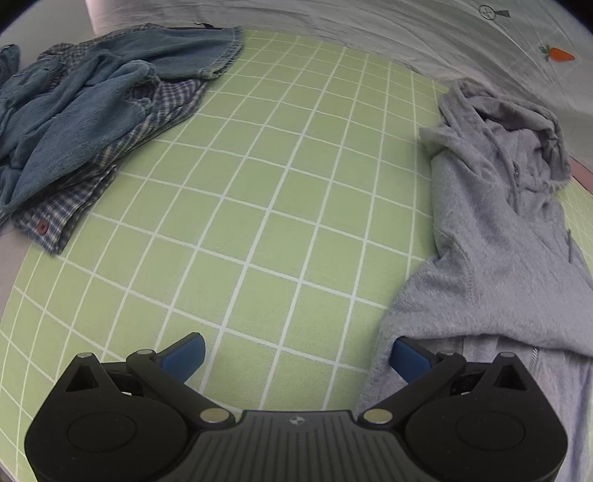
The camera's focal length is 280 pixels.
Point (420, 106) — depth? (in millimeters) -> Point (420, 106) lies at roughly 294 mm from the camera.
What's the depth to point (221, 288)? (in millimeters) -> The depth at point (221, 288) is 181 mm.
Depth to point (143, 136), please. (in millimeters) -> Point (143, 136) lies at roughly 207 mm from the camera.
What's the depth to the worktop at (259, 208)? (in millimeters) -> In this image, the depth of the worktop at (259, 208) is roughly 206 mm.
Verify: point (99, 352) has smaller depth from the camera than point (317, 98). -> yes
Measure the worktop at (259, 208) to point (143, 136), straight line. (in millimeters) -> The straight-line distance between the worktop at (259, 208) and point (143, 136) is 138 mm.
Where along the depth axis is point (422, 302), counting from the camera? (in millimeters) -> The depth of point (422, 302) is 171 mm.
